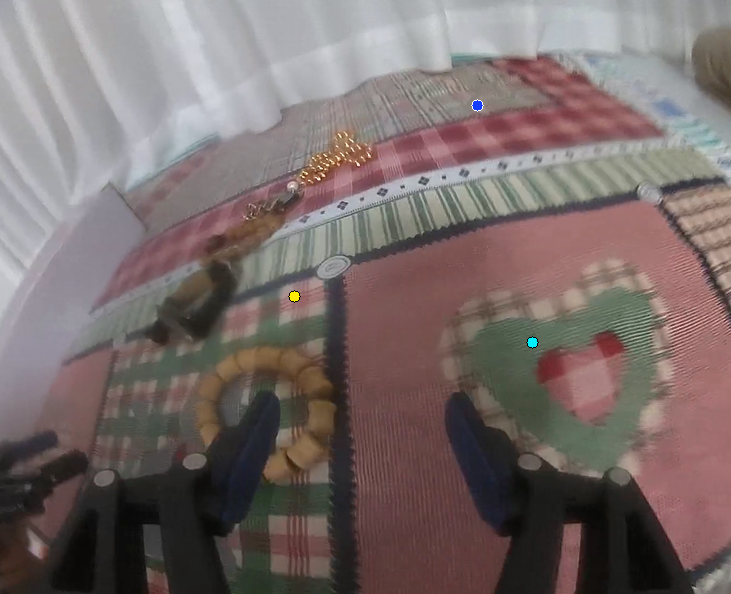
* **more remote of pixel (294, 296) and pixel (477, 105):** pixel (477, 105)
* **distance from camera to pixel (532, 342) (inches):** 6
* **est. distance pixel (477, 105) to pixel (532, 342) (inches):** 12
